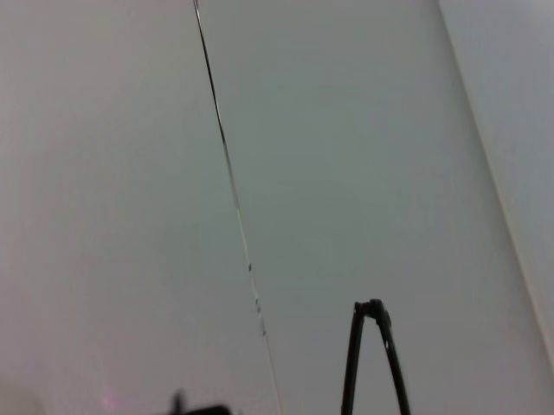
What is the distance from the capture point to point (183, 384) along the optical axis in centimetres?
69.6

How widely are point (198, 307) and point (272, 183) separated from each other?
20.3 cm

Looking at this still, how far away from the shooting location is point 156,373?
2.281ft

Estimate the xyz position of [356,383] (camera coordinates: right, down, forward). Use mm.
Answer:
(100, 239, 720)

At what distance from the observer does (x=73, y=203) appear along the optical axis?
72.6cm

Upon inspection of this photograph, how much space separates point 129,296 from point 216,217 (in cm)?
15.9

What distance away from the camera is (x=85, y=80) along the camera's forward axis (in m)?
0.756

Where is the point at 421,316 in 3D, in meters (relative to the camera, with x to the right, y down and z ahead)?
(0.198, 0.154, 0.751)

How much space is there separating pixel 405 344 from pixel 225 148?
379mm

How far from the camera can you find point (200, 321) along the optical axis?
2.342 ft

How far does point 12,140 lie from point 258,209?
35.3 cm

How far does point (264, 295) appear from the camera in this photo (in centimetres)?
73.0

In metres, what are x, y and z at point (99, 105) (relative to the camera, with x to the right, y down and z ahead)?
(-0.261, -0.147, 0.753)

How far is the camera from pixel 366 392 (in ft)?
2.364

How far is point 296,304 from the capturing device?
0.733 metres

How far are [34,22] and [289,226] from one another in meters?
0.470

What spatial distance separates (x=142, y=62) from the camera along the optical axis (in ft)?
2.518

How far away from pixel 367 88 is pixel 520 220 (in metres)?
0.297
